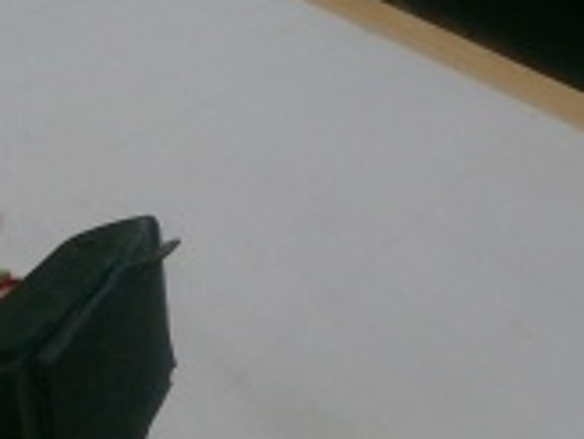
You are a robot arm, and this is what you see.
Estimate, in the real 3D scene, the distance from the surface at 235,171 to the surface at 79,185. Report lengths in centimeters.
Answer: about 6.4 centimeters
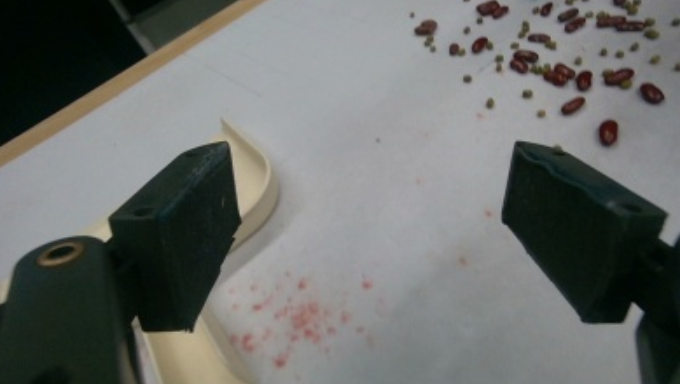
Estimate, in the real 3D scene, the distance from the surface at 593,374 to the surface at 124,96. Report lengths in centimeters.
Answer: about 41.5 centimeters
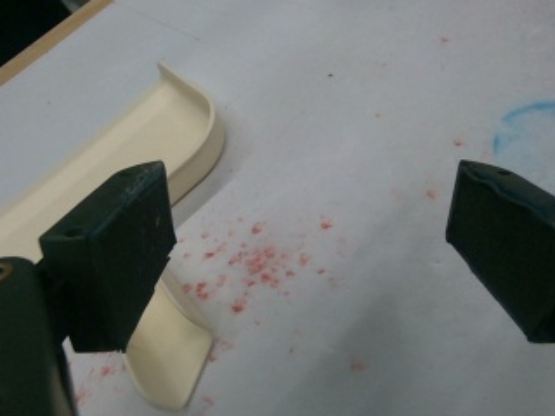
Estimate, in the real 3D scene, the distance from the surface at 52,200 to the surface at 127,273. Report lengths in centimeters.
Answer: about 18.3 centimeters
